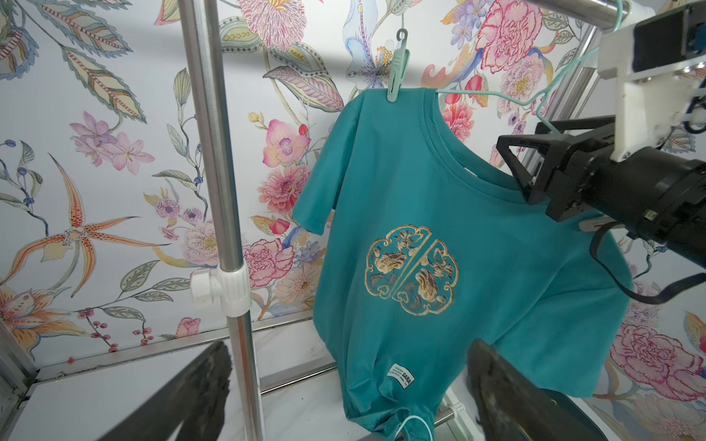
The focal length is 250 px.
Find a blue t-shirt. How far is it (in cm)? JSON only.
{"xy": [452, 265], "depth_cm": 35.8}
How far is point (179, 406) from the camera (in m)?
0.069
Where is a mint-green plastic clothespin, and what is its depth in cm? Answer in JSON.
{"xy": [398, 74], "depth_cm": 33.5}
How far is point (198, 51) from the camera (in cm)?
14.2
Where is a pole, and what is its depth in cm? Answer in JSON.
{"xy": [224, 173], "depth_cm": 17.7}
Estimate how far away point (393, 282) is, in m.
0.393
